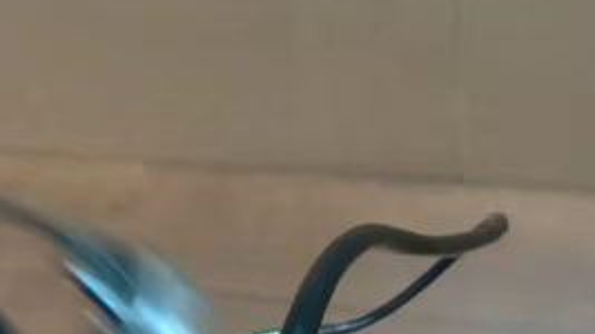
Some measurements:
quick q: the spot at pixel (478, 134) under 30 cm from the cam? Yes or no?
no

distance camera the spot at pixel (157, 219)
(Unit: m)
~0.826 m

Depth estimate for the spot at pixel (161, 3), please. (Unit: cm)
~69.4 cm

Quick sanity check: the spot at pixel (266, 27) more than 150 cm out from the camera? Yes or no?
no

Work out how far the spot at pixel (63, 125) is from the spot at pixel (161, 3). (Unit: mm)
~272 mm

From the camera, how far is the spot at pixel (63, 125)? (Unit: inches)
~35.0 in

